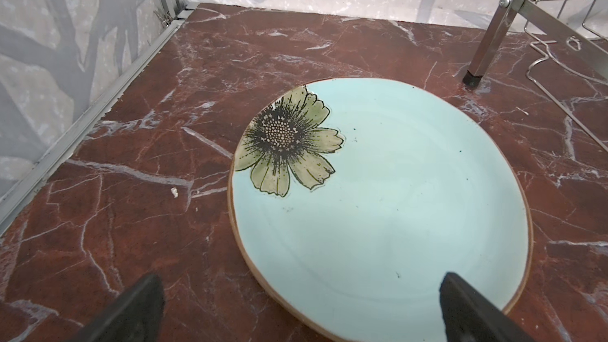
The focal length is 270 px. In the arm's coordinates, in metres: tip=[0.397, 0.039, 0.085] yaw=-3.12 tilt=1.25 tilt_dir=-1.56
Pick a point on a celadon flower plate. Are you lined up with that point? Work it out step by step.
Celadon flower plate: at (402, 212)
Going straight down, the gripper lands at: (300, 341)
Error right in the image ≈ 0.070 m
Error up in the image ≈ 0.065 m
Image right, in the arm's axes = (cos(yaw), sin(yaw)) = (cos(-3.12), sin(-3.12)) = (-1.000, -0.022)
Image up, in the arm's axes = (-sin(yaw), cos(yaw)) = (0.022, -1.000)
Move = error right × image right + error up × image up = 0.070 × (-1.000, -0.022) + 0.065 × (0.022, -1.000) = (-0.069, -0.067) m
Goal = tip + move = (0.397, 0.039) + (-0.069, -0.067) = (0.328, -0.028) m
Length of the move = √((-0.069)² + (-0.067)²) = 0.096 m
Lined up (within 0.02 m)? 0.096 ≥ 0.02, so no
